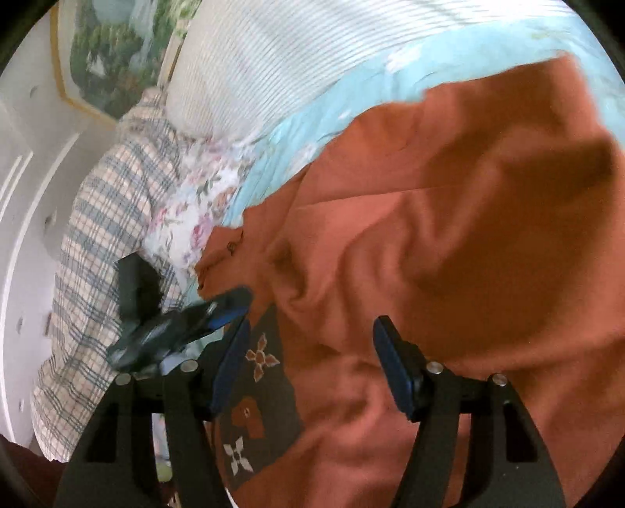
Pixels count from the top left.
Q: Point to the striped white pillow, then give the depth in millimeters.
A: (297, 51), 320 millimeters
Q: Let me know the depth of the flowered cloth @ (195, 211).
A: 593 millimeters
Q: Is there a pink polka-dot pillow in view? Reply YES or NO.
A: NO
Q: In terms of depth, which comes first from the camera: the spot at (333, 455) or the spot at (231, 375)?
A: the spot at (231, 375)
